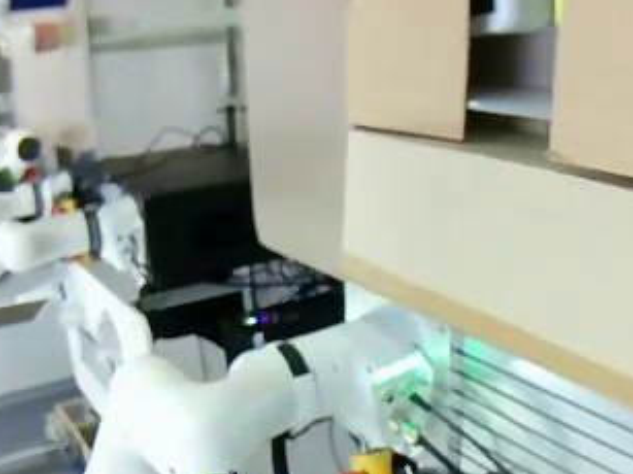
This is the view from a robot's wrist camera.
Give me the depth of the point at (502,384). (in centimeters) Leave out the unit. 86.1
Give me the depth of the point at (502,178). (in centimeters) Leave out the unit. 46.9
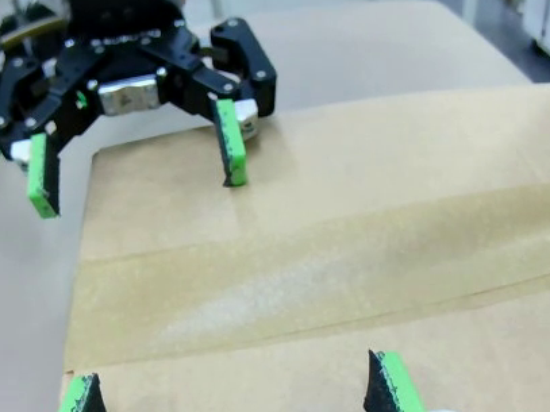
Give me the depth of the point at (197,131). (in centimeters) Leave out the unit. 27.0
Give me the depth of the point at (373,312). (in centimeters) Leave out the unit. 17.1
